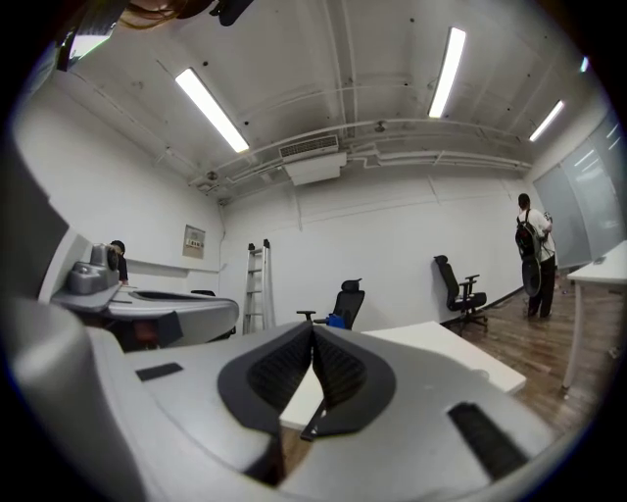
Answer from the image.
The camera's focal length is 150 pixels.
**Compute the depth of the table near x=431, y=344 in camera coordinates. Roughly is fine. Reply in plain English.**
Somewhere near 0.4 meters.

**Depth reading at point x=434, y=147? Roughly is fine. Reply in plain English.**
Around 2.2 meters.

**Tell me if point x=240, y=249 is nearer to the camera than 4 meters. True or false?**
true

